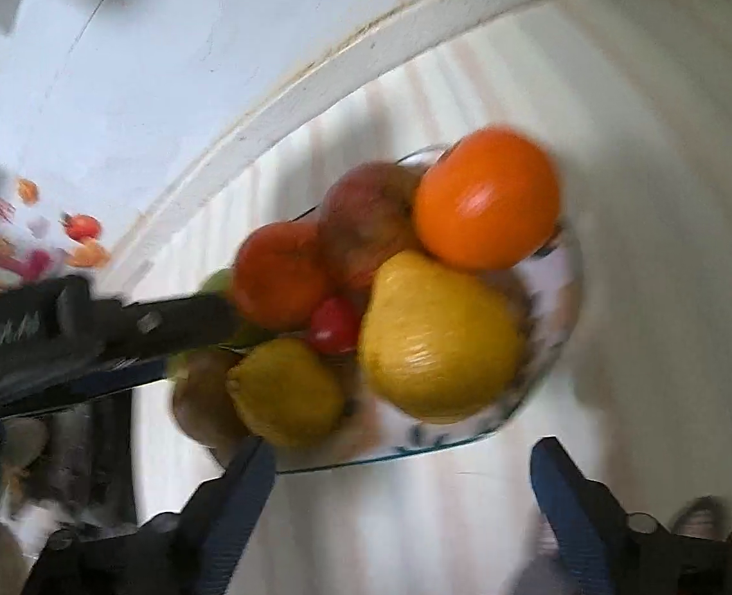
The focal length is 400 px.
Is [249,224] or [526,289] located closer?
[526,289]

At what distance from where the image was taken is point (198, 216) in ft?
1.390

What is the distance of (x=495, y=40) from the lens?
0.249 meters

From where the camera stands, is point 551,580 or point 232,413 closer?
point 551,580

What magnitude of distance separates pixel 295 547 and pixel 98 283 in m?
0.509

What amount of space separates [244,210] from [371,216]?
0.231 metres

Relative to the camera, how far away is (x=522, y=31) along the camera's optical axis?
9.31 inches

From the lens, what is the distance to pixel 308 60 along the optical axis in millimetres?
300

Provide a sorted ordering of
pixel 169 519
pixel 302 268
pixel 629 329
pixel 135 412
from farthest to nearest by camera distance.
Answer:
pixel 135 412, pixel 302 268, pixel 629 329, pixel 169 519

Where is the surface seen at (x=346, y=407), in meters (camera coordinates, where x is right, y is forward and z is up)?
(-0.011, 0.213, -0.060)

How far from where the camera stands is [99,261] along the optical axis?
1.588ft

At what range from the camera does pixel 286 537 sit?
22.2 centimetres

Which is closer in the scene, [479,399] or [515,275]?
[479,399]

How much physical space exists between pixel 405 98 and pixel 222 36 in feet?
0.531

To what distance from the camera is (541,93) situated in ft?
0.692

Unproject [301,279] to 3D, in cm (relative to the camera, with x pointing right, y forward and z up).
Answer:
(-3.3, 20.6, 1.0)

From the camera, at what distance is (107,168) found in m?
0.349

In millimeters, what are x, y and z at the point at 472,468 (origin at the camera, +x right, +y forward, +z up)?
(50, 171, -81)

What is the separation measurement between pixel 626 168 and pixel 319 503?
0.258 m

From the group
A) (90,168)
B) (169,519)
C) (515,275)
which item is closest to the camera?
(169,519)

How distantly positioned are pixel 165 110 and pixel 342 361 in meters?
0.294

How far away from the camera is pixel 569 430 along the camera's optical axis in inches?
5.92

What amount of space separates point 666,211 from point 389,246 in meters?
0.137
